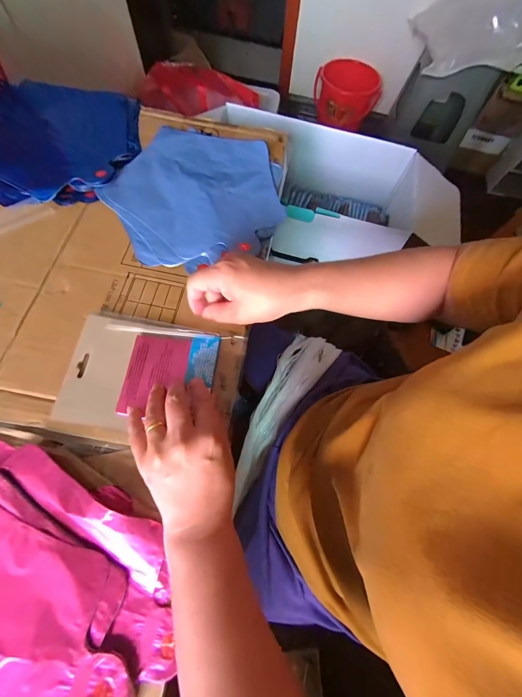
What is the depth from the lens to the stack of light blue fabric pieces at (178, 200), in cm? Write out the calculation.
Edge pixels: (97, 197), (279, 197)
Actual size across the line of sight ~ 25.6 cm
Apparent size = 279 - 97 = 182 px
Focal length ~ 270 px
Distance = focal length * actual size / apparent size = 270 * 25.6 / 182 = 38.0 cm
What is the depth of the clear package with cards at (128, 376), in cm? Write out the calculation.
Edge pixels: (68, 364), (236, 394)
Actual size across the line of sight ~ 18.3 cm
Apparent size = sqrt((236 - 68)**2 + (394 - 364)**2) = 171 px
Distance = focal length * actual size / apparent size = 270 * 18.3 / 171 = 28.9 cm
